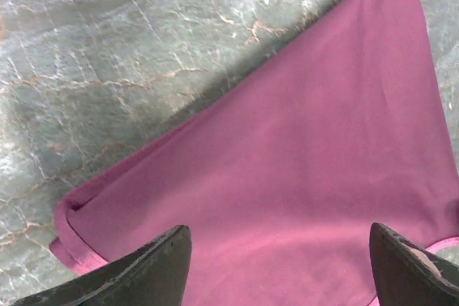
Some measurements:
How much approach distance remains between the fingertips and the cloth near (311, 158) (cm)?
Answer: 8 cm from the fingertips.
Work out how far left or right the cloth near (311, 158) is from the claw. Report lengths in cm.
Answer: Around 2 cm right.
